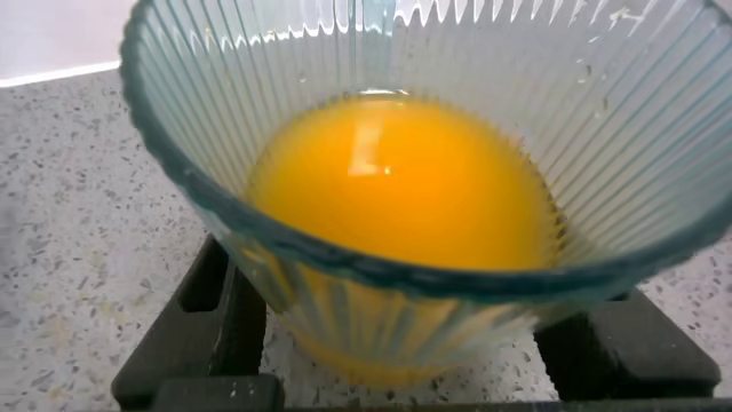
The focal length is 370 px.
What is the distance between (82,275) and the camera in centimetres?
15.3

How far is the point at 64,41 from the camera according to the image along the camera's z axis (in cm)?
20.8

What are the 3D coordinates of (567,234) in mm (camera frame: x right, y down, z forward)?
(53, 7, 93)

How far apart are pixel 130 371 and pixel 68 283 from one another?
0.391ft

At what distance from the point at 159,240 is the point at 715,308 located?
9.39 inches

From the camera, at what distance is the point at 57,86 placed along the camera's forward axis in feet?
0.708

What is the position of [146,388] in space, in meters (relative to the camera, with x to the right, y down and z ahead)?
(-0.036, 0.031, 0.062)

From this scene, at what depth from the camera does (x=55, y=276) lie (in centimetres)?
15.2

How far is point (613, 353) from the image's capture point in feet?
0.218

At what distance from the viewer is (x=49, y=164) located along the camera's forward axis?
184 mm

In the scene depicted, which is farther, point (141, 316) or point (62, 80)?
point (62, 80)

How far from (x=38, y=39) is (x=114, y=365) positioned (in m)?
0.188

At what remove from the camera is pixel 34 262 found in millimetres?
156

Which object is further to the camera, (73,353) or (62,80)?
(62,80)

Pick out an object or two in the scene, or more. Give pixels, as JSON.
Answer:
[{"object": "cup", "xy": [229, 137]}]

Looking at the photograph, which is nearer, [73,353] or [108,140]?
[73,353]

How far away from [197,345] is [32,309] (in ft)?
0.412

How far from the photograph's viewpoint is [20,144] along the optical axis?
0.190 meters
